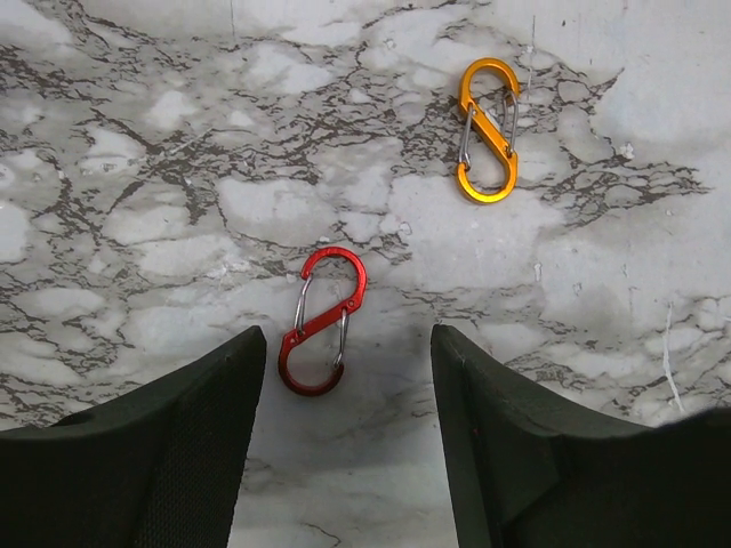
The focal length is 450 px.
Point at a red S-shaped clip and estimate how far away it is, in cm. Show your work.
Pixel: (303, 330)
Edge pixels: (302, 394), (341, 248)
Size in pixels = √((341 - 302)² + (394 - 248)²) = 151 px
Real size ≈ 5.2 cm
Distance from the camera = focal length × real size / size in pixels = 450 × 5.2 / 151 = 15.5 cm
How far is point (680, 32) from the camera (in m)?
0.174
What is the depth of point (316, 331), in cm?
15.4
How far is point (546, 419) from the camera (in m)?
0.071
